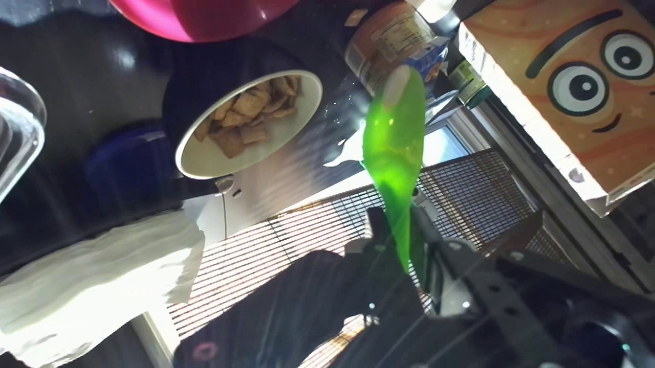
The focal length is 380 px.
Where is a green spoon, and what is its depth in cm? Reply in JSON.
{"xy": [394, 131], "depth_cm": 15.3}
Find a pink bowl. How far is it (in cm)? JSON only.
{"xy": [187, 21], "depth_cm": 18.5}
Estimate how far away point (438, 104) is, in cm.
62.0
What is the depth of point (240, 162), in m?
0.308
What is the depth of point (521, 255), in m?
0.119
